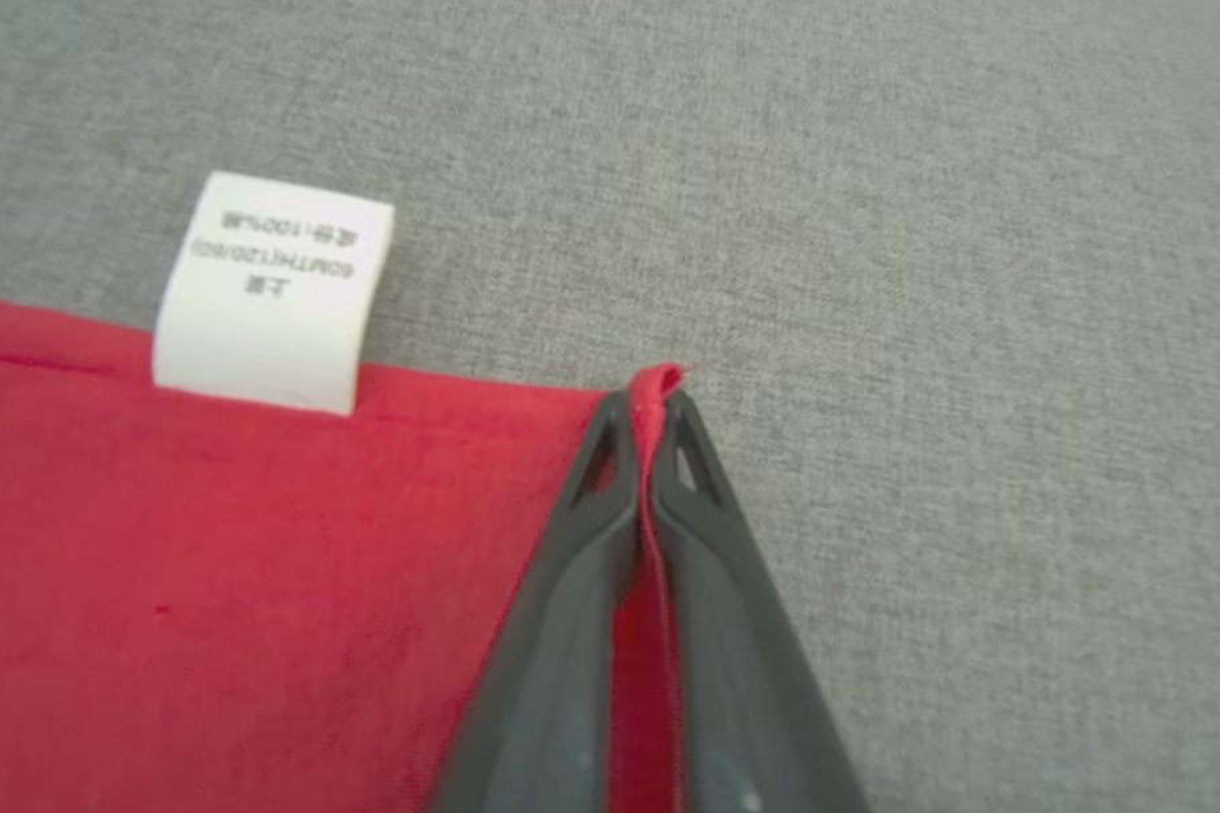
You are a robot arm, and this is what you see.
In image terms, the vertical direction the garment near 137,593 must move to reach the white care label is up.
The direction the white care label must move sideways to be horizontally centred in the image is right.
to get centred horizontally in the frame, the garment near 137,593 needs to go right.
